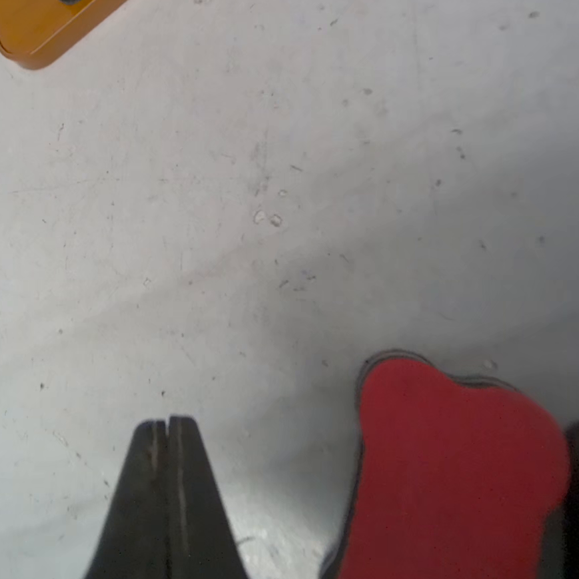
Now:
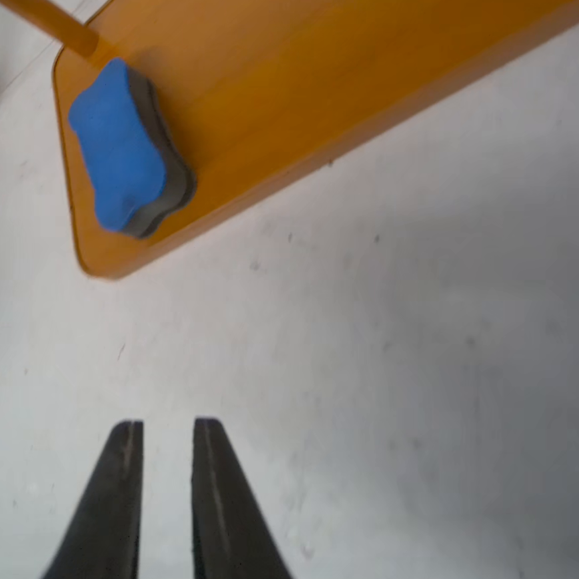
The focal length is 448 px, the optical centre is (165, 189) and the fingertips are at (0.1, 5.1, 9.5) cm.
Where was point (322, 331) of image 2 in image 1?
[272, 33]
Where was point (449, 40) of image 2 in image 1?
out of view
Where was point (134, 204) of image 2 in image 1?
out of view
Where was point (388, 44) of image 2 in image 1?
out of view
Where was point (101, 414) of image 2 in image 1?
[45, 195]
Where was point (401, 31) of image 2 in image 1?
out of view
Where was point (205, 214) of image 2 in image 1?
out of view
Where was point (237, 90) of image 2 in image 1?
out of view
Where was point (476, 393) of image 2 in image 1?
[413, 30]
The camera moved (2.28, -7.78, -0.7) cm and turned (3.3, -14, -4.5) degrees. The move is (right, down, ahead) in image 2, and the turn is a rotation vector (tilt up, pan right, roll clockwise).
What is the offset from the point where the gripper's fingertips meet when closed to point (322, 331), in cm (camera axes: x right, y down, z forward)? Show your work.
Match in image 1: (272, 33)
Lens distortion: small
With the camera's turn undone = (272, 33) rotated by (-3.3, 14, 4.5) degrees = (407, 62)
Parallax in y = 62 − 331 = -269 px
Pixels from centre = 62 − 189 = -127 px
Depth = (focal length × move down − pixels from centre × move ahead) ÷ parallax = (448 × (-7.78) − (-127) × (-0.7)) ÷ (-269) = (-3485.44 − 88.9) ÷ (-269) = -3574.34 ÷ (-269) = 13.3 cm
Right of the camera ≈ 4.7 cm
Down from the camera ≈ 3.9 cm
From the fingertips = (right, down, depth) − fingertips = (4.7, 3.9, 13.3) − (0.1, 5.1, 9.5) = (4.6, -1.2, 3.8) cm
Between the fingers? no
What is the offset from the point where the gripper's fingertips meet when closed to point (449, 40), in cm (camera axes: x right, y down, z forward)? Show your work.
Match in image 1: out of view, so can't triangulate
Depth by eye ≈ 13.2 cm
Right of the camera ≈ 8.4 cm
Down from the camera ≈ -4.1 cm
From the fingertips = (right, down, depth) − fingertips = (8.4, -4.1, 13.2) − (0.1, 5.1, 9.5) = (8.3, -9.2, 3.7) cm
Between the fingers? no
